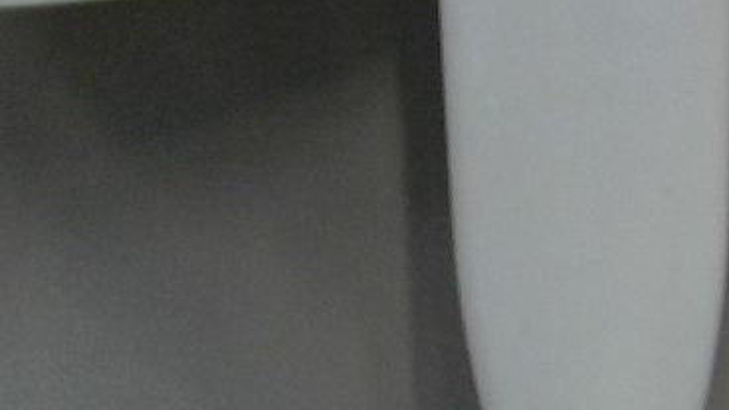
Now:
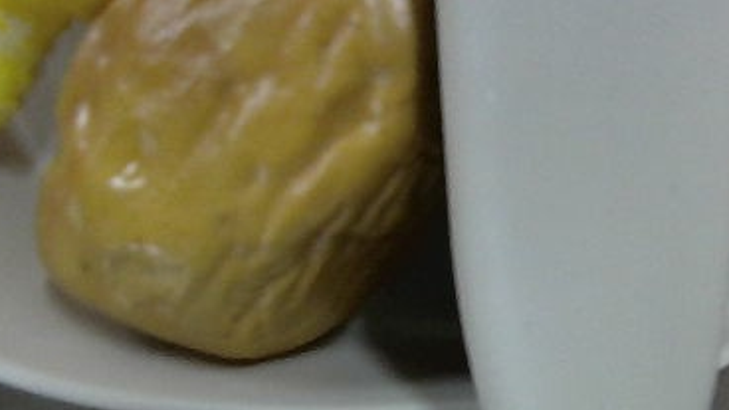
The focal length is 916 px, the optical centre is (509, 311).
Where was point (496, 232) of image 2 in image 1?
moved
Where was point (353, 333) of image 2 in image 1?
out of view
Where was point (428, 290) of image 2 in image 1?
out of view
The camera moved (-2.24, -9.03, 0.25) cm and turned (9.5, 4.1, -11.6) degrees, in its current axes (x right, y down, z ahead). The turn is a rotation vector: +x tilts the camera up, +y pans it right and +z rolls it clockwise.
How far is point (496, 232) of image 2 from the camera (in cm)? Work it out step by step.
Same point in image 1: it moved, so can't triangulate
Estimated depth ~ 11.2 cm
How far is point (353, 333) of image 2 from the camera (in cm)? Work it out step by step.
Same point in image 1: out of view, so can't triangulate
Estimated depth ~ 16.8 cm
